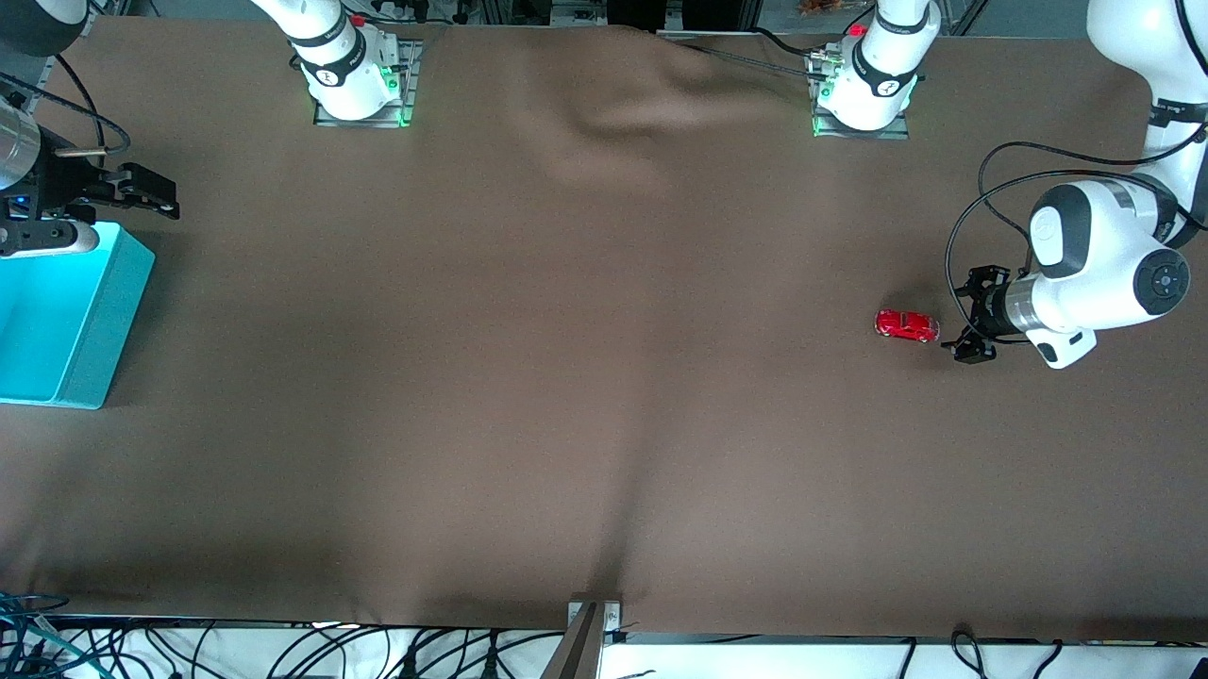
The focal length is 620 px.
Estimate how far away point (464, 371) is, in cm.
108.9
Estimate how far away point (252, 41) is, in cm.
131.7
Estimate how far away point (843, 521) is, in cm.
100.6
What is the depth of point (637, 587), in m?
0.975
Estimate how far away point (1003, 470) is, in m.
1.032
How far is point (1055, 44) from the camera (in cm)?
131.8
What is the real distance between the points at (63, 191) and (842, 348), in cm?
108.0
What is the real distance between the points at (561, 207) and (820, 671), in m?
0.904
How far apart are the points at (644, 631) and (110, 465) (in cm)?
92.6
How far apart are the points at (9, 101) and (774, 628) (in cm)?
109.5
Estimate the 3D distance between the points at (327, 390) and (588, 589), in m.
0.561
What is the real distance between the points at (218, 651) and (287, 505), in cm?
22.9
